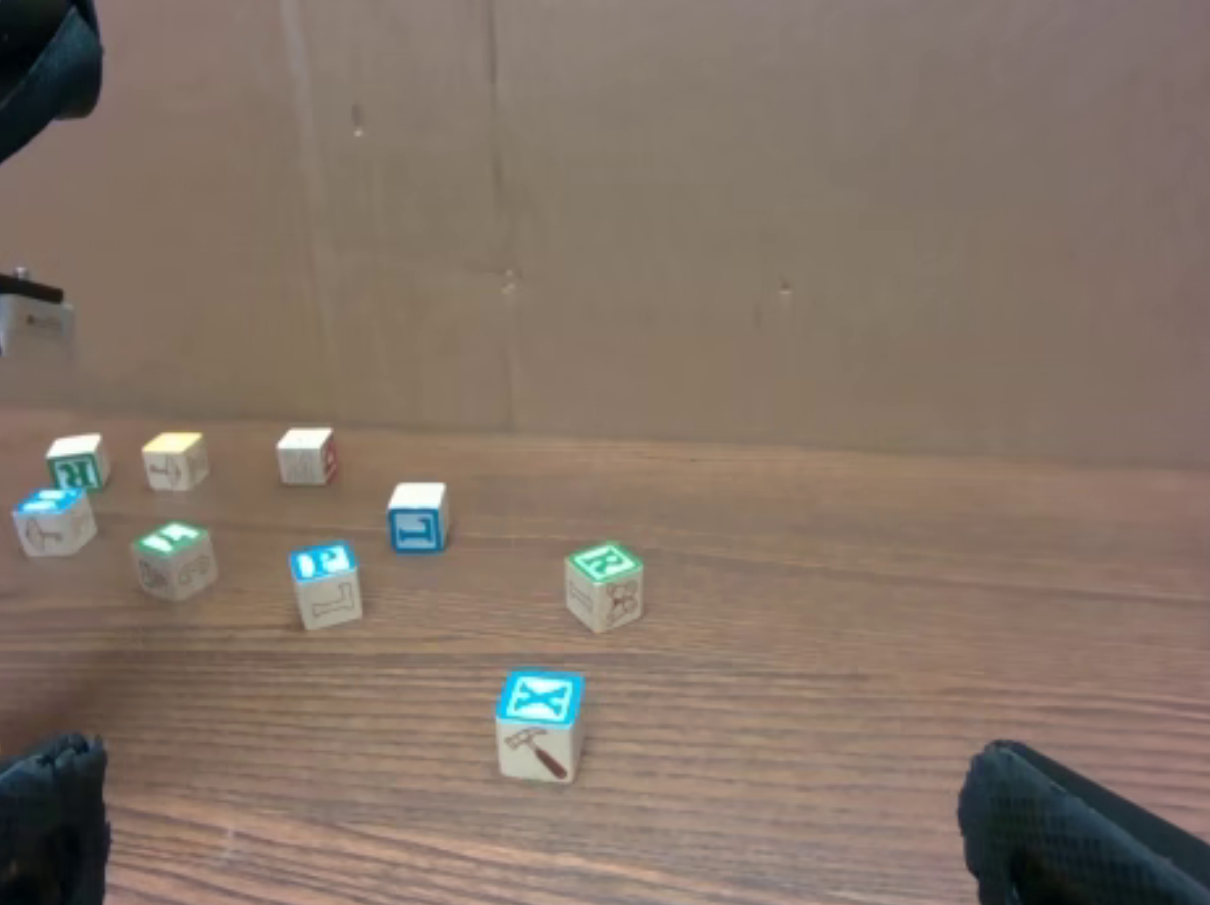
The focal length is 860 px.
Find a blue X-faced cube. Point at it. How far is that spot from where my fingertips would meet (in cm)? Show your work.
Where the fingertips would meet: at (554, 781), depth ≈ 9.5 cm
Blue X-faced cube: at (421, 497), depth ≈ 49.2 cm
Ahead = object depth - fingertip depth = 49.2 - 9.5 = 39.7 cm
Right of the fingertips ≈ -7.8 cm
Down from the fingertips ≈ -1.8 cm
Distance = √(ahead² + right² + down²) = √(39.7² + (-7.8)² + (-1.8)²) = 40.5 cm
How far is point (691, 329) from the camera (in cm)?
59.3
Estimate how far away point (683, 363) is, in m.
0.605
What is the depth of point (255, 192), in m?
0.615
